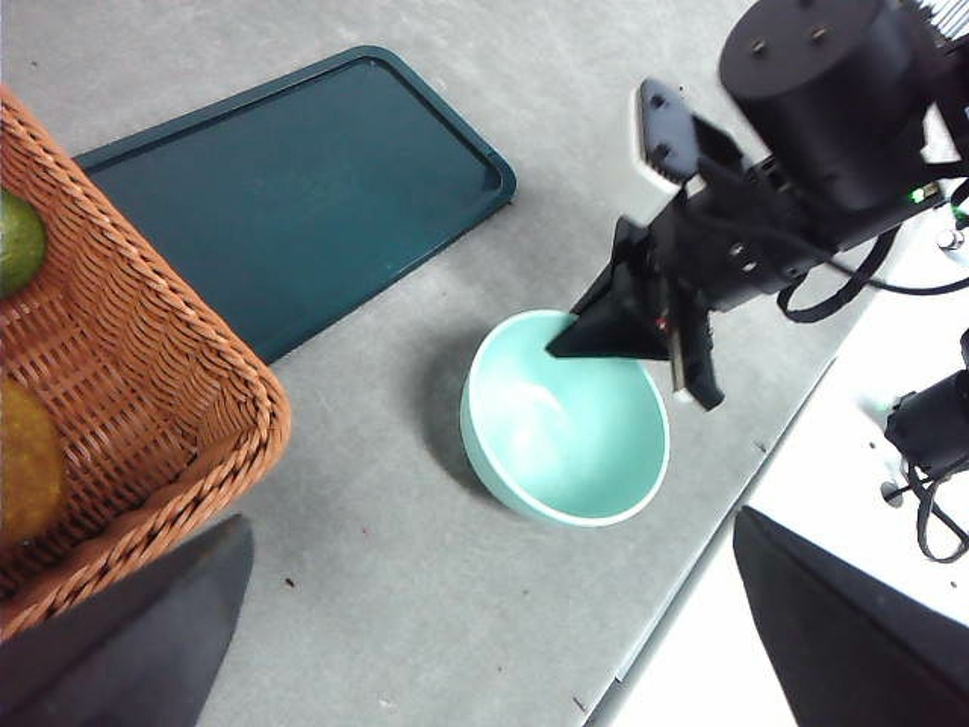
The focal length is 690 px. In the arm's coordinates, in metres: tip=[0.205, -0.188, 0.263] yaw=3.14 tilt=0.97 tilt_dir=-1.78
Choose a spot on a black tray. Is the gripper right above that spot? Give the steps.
Black tray: at (289, 188)
Spot straight below the gripper: (351, 706)
Error right in the image ≈ -0.073 m
Error up in the image ≈ 0.289 m
Image right, in the arm's axes = (cos(yaw), sin(yaw)) = (cos(3.14), sin(3.14)) = (-1.000, 0.002)
Image up, in the arm's axes = (-sin(yaw), cos(yaw)) = (-0.002, -1.000)
Move = error right × image right + error up × image up = -0.073 × (-1.000, 0.002) + 0.289 × (-0.002, -1.000) = (0.072, -0.289) m
Goal = tip + move = (0.205, -0.188) + (0.072, -0.289) = (0.277, -0.477) m
Distance to move = √(0.072² + (-0.289)²) = 0.298 m
Lined up (within 0.02 m)? 0.298 ≥ 0.02, so no
